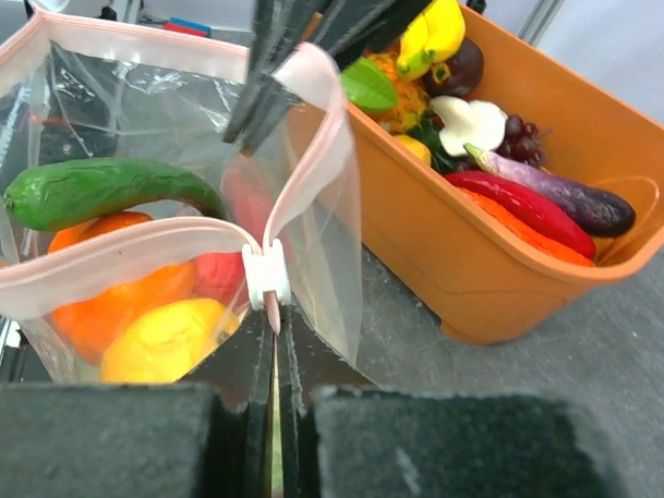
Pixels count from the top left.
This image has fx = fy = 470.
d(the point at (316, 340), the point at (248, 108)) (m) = 0.091
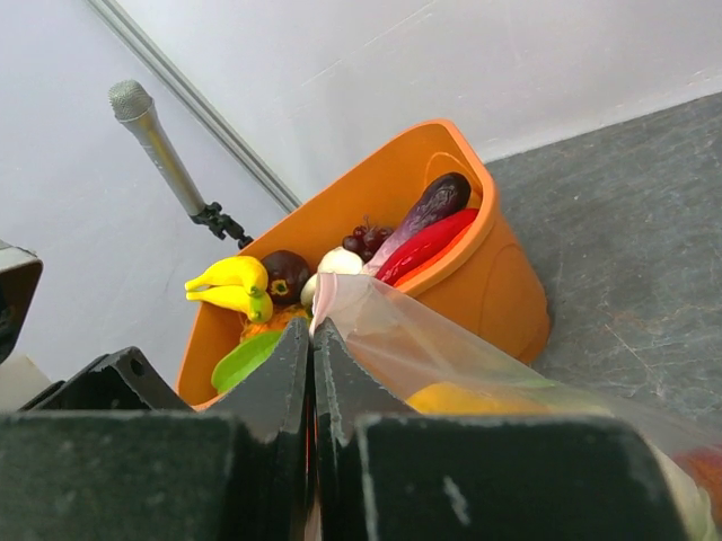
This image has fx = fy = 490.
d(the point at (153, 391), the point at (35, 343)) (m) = 0.681
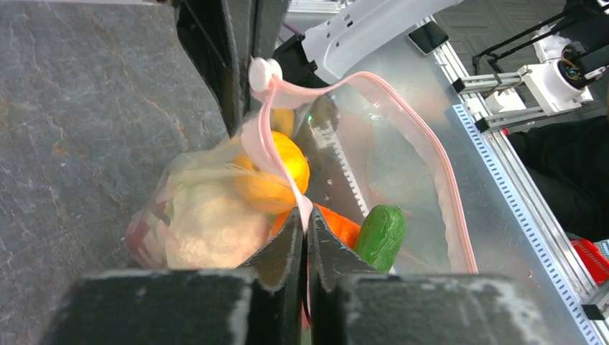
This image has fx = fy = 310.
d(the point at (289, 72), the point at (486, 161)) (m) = 0.517
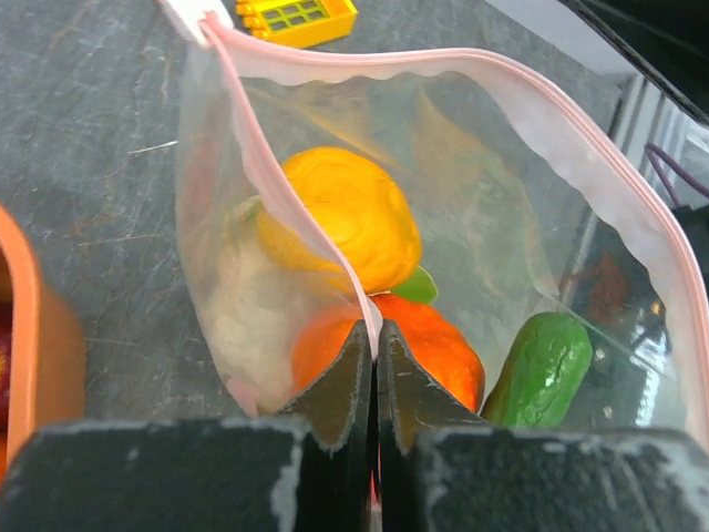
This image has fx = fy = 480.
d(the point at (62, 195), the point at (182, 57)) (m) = 0.169
